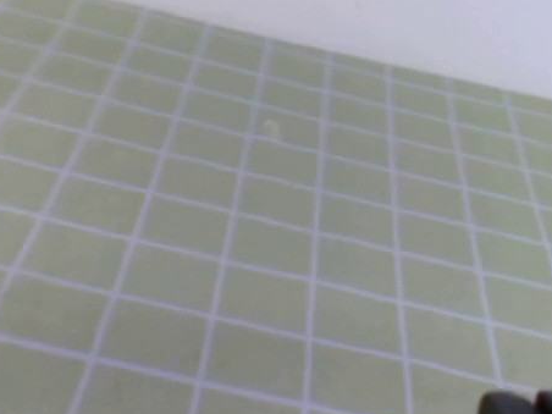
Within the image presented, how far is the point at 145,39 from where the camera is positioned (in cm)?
53.8

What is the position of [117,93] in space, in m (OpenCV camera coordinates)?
(-0.102, -0.073, 0.480)

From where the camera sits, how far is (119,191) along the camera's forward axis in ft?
1.343

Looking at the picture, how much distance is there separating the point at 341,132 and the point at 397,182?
56 mm

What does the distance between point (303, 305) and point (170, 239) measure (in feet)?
0.258

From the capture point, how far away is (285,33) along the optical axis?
591 millimetres

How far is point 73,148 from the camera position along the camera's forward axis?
427mm

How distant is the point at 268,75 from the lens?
54.4 cm

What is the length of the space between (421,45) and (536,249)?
0.207 metres

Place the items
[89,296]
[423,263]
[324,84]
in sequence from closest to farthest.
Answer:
[89,296] → [423,263] → [324,84]

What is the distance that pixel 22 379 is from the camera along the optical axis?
0.996ft

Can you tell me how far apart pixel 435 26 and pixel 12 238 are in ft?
1.217

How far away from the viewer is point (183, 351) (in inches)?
13.25

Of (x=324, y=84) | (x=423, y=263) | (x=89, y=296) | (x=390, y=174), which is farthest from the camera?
(x=324, y=84)

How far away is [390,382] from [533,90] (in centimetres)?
35.3

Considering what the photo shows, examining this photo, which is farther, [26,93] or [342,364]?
[26,93]

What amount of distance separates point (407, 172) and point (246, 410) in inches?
8.99

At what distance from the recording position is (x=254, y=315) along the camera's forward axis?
1.196 feet

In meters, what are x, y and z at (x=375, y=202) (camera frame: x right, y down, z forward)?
(0.061, -0.003, 0.461)

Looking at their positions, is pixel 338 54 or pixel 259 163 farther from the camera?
pixel 338 54

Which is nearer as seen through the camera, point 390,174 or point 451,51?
point 390,174

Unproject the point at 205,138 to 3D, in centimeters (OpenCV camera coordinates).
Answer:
(-4.4, -4.3, 46.8)

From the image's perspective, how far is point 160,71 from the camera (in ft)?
1.682
